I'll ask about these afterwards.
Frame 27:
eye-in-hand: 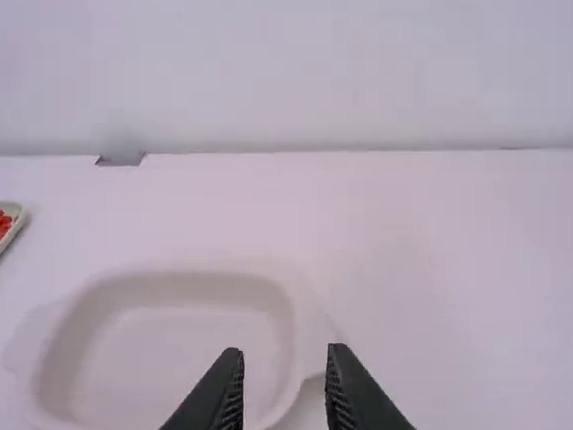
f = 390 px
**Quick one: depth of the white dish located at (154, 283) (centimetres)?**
It's about 34cm away.

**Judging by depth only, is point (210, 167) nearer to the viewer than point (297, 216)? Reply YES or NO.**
NO

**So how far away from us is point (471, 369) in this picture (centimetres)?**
Its depth is about 30cm.

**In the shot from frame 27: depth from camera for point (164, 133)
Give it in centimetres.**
57cm.

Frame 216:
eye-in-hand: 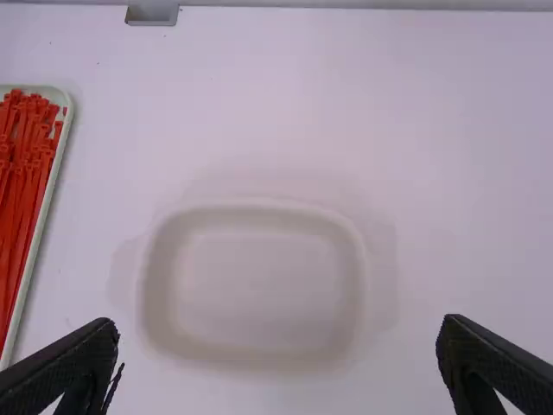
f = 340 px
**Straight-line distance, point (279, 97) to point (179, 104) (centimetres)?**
~11cm

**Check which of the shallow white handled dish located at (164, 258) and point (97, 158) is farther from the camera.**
Farther: point (97, 158)

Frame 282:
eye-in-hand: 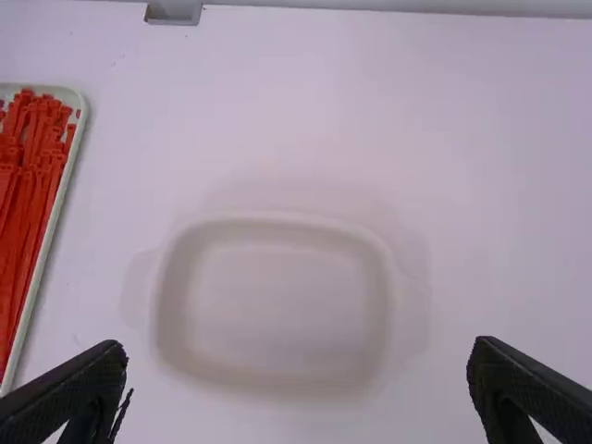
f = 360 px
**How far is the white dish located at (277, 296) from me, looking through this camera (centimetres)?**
Its depth is about 32cm.

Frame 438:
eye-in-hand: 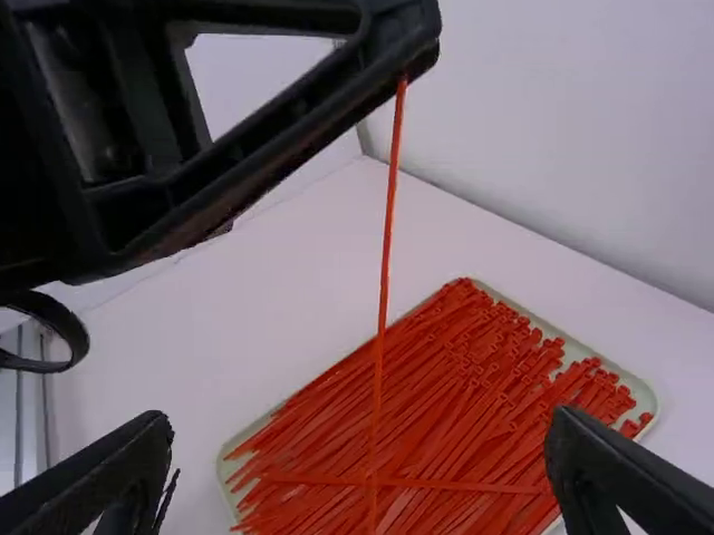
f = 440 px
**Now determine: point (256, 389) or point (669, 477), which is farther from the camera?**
I think point (256, 389).

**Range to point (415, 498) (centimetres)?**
The depth is 38cm.

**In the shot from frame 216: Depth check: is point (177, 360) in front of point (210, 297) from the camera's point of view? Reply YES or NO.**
YES

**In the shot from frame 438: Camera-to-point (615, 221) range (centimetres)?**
Maybe 52cm.

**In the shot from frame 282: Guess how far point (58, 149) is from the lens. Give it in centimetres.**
Roughly 35cm.

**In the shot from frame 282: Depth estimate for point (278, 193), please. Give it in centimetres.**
35cm, roughly.

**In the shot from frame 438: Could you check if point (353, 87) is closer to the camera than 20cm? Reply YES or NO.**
YES

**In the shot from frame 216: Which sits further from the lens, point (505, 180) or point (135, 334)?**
Point (505, 180), it's more distant.

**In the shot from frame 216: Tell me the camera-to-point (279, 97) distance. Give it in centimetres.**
37cm, roughly.

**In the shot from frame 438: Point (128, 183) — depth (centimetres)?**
About 8cm.

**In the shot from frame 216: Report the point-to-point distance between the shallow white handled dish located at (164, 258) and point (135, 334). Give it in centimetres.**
roughly 7cm

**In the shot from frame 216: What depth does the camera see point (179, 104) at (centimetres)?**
38cm, roughly.

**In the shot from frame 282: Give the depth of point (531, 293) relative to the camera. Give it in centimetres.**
About 31cm.

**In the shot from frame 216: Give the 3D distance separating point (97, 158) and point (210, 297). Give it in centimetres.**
I'd say 19cm.

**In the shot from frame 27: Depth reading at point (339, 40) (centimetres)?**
49cm.

